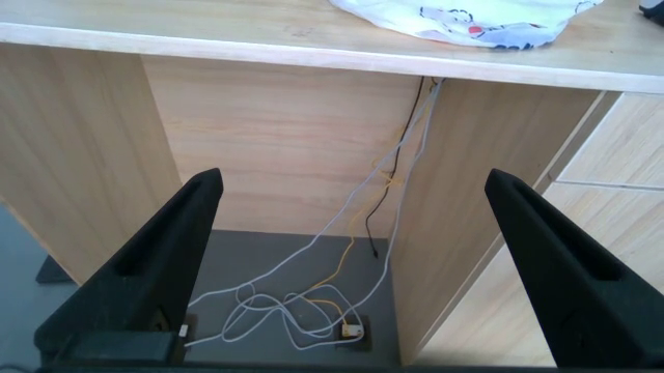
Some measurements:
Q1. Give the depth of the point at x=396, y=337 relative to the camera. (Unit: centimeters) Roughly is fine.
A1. I'd say 115 centimeters.

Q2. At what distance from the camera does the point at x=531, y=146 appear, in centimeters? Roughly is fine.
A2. The camera is 52 centimeters from the point at x=531, y=146.

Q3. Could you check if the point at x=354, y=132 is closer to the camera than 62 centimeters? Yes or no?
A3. no

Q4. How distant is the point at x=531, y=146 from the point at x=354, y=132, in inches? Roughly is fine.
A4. Around 22 inches, point to point.

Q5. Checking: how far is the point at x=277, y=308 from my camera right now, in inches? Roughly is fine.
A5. That's 46 inches.

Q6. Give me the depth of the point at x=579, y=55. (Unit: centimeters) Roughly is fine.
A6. Close to 39 centimeters.

